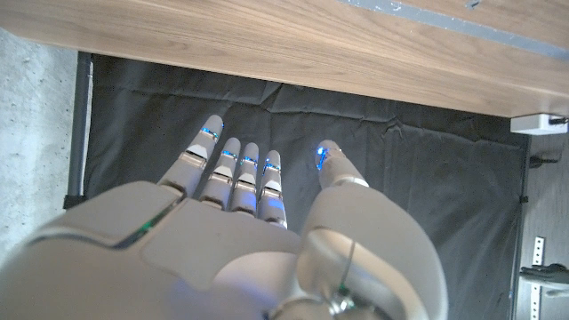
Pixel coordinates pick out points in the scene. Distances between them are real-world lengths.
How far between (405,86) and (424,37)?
185mm

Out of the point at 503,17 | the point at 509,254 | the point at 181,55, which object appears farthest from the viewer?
the point at 509,254

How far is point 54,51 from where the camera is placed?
430 mm

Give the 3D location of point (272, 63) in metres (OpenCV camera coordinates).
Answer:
(-0.016, -0.187, 0.393)

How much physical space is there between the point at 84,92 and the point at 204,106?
22.8 centimetres

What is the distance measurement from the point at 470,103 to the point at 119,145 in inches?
35.30

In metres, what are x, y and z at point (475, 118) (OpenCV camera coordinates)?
(0.731, -0.160, 0.740)

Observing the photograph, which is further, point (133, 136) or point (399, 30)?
point (133, 136)

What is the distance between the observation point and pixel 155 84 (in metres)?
0.429

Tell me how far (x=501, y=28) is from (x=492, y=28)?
0.013m

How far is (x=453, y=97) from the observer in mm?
520

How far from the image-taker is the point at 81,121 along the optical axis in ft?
1.295

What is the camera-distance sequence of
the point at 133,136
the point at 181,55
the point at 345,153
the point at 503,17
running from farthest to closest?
the point at 345,153 → the point at 133,136 → the point at 181,55 → the point at 503,17

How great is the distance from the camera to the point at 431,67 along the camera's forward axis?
1.252 feet

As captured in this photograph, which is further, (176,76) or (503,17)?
(176,76)

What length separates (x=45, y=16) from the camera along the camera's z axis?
0.951ft

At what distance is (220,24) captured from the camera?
0.291 meters

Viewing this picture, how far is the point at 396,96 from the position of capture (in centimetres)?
53.1

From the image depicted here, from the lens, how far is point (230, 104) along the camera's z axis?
18.25 inches

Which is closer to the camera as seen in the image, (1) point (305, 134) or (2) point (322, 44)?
(2) point (322, 44)

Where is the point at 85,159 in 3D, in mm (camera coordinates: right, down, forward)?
(-395, -10, 399)

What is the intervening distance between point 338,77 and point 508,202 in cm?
96.6

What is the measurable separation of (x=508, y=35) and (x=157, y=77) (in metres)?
0.617
